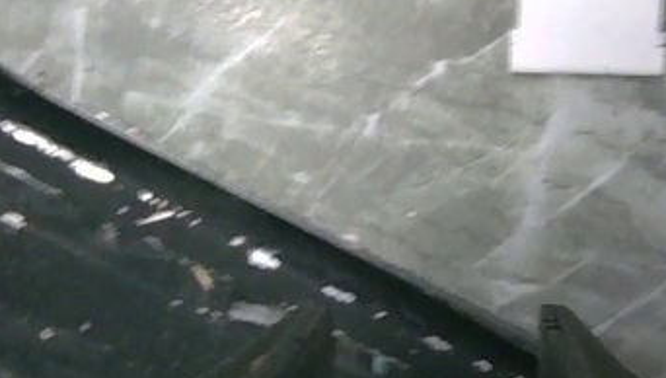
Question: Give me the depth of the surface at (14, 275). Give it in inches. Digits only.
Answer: 7.4

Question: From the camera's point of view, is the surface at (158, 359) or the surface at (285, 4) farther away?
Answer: surface at (158, 359)

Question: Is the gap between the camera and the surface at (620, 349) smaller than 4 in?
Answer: No.

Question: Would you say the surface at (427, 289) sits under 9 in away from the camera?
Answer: Yes.

